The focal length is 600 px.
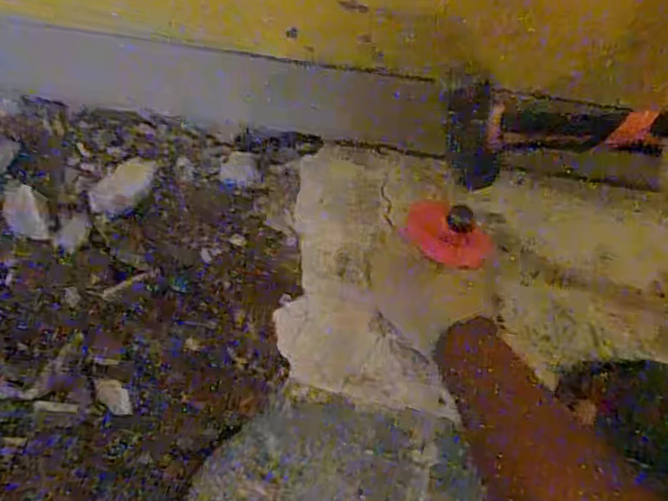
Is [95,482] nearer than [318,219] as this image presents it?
Yes

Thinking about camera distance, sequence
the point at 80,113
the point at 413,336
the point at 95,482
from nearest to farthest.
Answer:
1. the point at 95,482
2. the point at 413,336
3. the point at 80,113

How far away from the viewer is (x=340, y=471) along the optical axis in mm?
512

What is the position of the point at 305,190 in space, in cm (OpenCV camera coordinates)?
(-3.4, -7.1, 71.1)

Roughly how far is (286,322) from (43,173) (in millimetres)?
368

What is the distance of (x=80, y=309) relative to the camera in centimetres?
62.9

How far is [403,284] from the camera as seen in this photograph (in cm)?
63.2

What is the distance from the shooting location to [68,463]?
536 millimetres

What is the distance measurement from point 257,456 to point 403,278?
236 mm

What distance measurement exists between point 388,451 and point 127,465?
0.231 meters

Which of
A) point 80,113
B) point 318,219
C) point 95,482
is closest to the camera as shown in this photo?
point 95,482

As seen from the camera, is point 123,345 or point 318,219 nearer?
point 123,345

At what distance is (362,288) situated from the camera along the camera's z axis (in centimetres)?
62.6

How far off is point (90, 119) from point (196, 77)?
145mm

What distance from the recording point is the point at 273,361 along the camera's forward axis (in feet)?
1.937

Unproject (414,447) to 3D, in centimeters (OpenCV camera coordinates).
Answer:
(7.0, 17.2, 52.5)

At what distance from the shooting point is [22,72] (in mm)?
762

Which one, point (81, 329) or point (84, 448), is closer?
point (84, 448)

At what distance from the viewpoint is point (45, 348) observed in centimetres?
59.9

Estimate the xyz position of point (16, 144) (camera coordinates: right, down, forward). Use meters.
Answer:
(-0.393, -0.132, 0.741)

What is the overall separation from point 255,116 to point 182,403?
1.204 ft

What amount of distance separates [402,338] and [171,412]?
0.760 ft

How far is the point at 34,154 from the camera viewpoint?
737mm
